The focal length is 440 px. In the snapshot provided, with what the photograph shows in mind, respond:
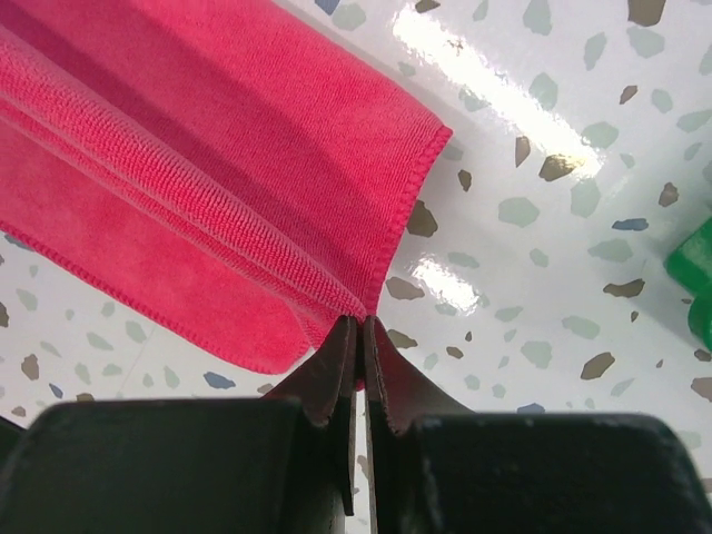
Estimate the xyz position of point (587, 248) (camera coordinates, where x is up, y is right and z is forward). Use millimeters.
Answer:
(12, 110, 215)

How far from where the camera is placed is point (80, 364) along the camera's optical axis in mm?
272

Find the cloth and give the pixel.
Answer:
(200,167)

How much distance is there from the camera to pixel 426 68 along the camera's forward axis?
0.19 metres

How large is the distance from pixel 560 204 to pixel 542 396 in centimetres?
11.2

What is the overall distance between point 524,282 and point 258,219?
0.485 feet

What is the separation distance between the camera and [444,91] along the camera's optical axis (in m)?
0.19

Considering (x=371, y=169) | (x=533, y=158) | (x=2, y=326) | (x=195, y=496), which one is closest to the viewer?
(x=195, y=496)

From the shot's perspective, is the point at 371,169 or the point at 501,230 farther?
the point at 501,230

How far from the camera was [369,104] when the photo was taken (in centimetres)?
18.2

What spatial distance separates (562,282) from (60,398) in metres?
0.32

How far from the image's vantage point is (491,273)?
224 millimetres

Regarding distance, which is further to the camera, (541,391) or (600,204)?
(541,391)

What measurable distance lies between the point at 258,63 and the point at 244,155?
0.133 ft

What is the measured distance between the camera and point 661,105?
18.8 cm

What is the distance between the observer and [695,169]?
19.6cm

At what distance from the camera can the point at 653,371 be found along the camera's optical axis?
237mm

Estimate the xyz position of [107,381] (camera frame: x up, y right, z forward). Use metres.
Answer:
(-0.068, -0.164, 0.275)
